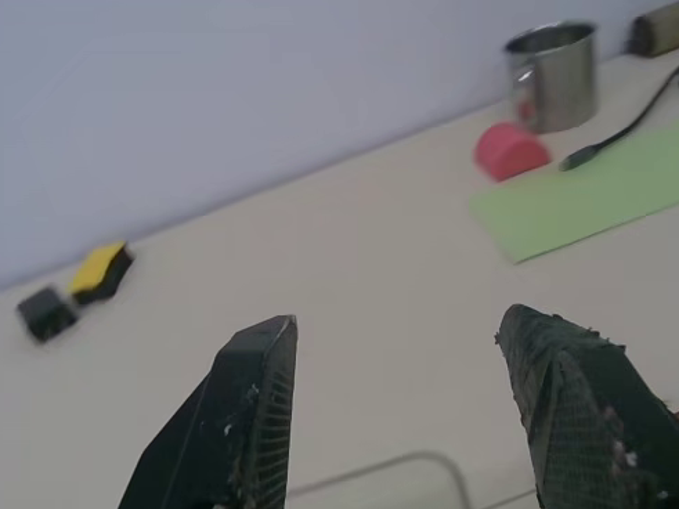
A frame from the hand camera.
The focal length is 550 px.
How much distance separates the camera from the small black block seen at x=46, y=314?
49.2 cm
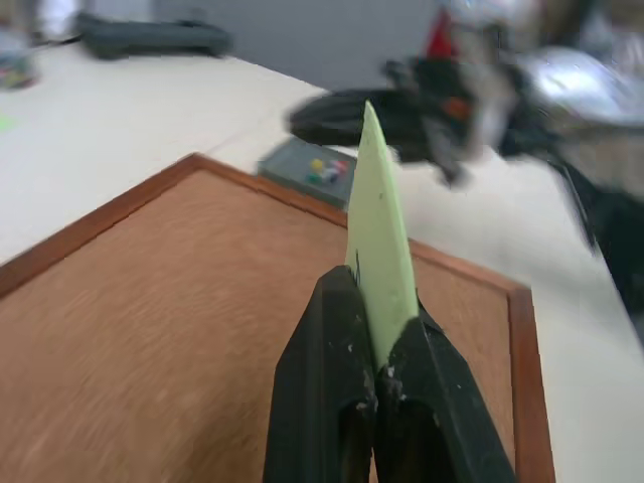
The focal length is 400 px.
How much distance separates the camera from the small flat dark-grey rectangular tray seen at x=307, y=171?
38.3 cm
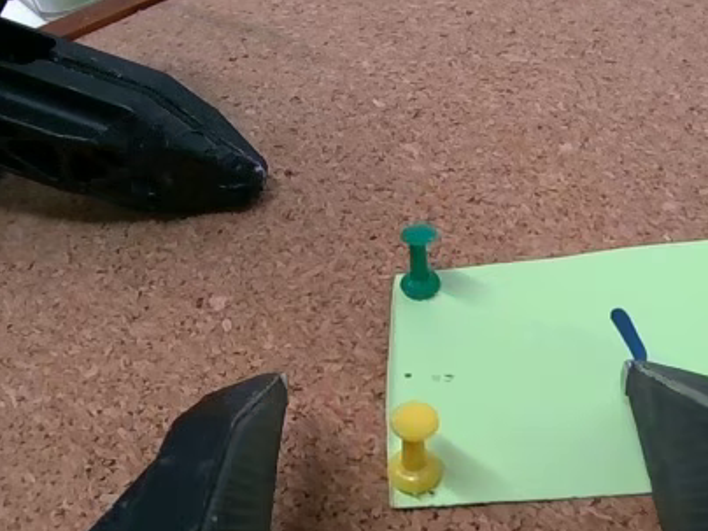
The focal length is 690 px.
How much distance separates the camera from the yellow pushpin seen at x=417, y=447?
9.8 cm
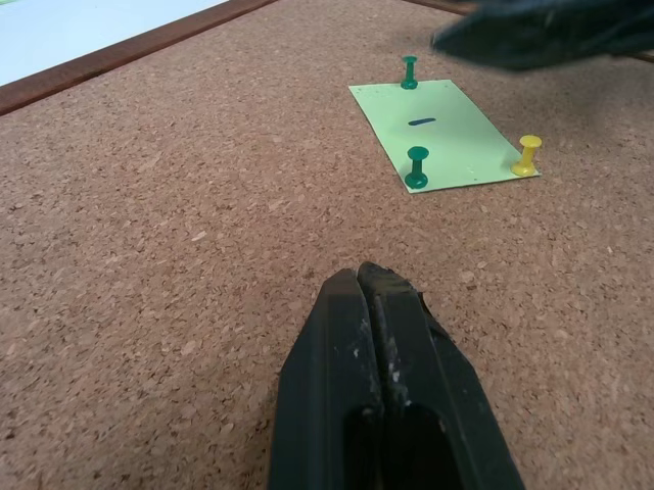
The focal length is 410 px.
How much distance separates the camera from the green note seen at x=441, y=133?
15.9 cm
